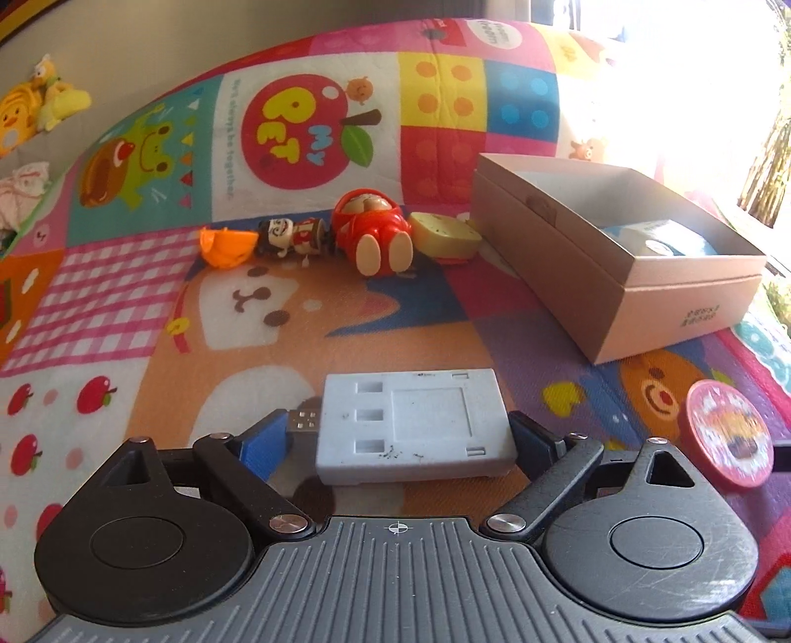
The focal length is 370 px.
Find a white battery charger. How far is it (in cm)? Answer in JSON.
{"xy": [418, 425], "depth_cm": 13.0}
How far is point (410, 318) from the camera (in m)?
0.222
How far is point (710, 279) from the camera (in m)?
0.168
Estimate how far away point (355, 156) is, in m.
0.352
